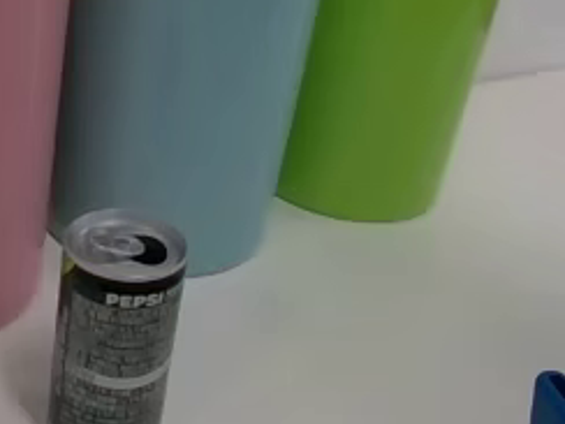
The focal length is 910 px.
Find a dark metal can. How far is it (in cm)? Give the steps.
Location: (119, 337)
Endpoints: (53, 333), (171, 343)
Apparent size = sqrt((171 - 53)^2 + (343 - 333)^2) = 118 px
Real size ≈ 5.0 cm
Distance from the camera = focal length * real size / apparent size = 910 * 5.0 / 118 = 38.6 cm
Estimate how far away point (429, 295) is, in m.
0.569
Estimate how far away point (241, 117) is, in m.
0.510
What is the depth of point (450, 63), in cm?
60.2
